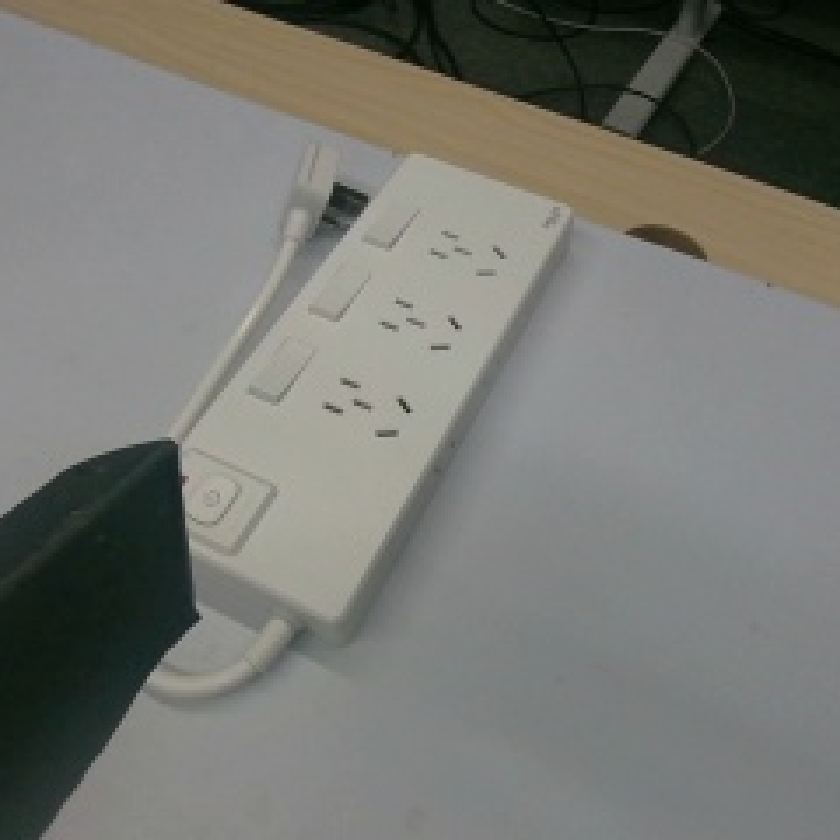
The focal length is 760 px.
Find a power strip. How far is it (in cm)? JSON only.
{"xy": [320, 446], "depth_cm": 27.8}
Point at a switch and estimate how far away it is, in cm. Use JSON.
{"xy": [271, 383], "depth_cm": 29.0}
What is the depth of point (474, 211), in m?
0.34
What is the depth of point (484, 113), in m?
0.45
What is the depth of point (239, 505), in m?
0.26
